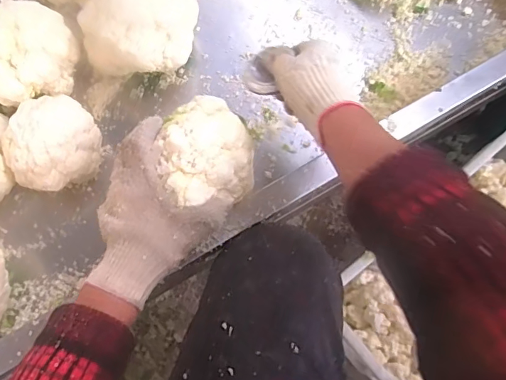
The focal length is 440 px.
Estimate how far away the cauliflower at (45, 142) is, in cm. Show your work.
Edge pixels: (0, 142), (101, 142)
Actual span: about 13.2 cm
Span in pixels = 101 - 0 = 101 px
Distance from the camera = focal length * actual span / span in pixels = 440 * 13.2 / 101 = 57.5 cm
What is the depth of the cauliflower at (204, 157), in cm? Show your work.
Edge pixels: (202, 94), (202, 205)
Actual span: about 11.5 cm
Span in pixels = 205 - 94 = 111 px
Distance from the camera = focal length * actual span / span in pixels = 440 * 11.5 / 111 = 45.6 cm
